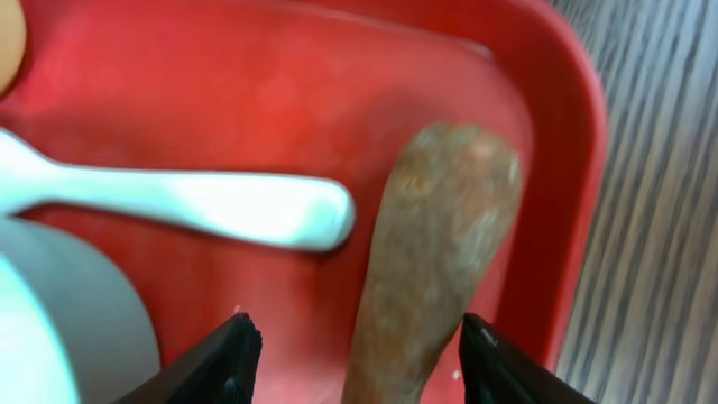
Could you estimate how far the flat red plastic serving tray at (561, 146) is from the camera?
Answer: ~4.2 in.
